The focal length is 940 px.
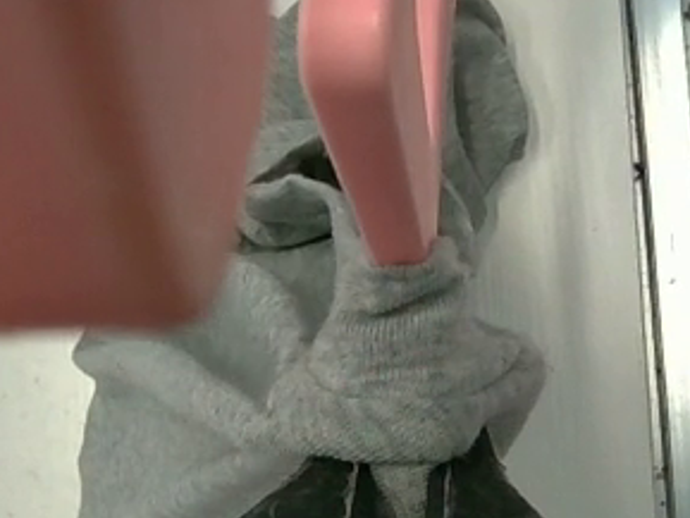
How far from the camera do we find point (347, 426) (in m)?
0.119

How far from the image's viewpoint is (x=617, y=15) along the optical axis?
376 millimetres

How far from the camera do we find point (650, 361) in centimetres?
35.1

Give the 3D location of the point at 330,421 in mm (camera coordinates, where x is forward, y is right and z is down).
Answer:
(120, -2, 21)

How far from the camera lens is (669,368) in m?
0.348

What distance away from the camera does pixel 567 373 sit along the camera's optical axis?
35.6 cm

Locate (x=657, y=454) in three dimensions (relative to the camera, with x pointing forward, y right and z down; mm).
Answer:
(344, 120, 75)

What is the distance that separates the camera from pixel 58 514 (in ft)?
1.311

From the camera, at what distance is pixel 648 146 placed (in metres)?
0.365

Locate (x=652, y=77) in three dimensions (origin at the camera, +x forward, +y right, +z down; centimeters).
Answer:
(36.9, 12.4, -7.3)

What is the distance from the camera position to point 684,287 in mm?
352

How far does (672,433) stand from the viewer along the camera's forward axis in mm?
344
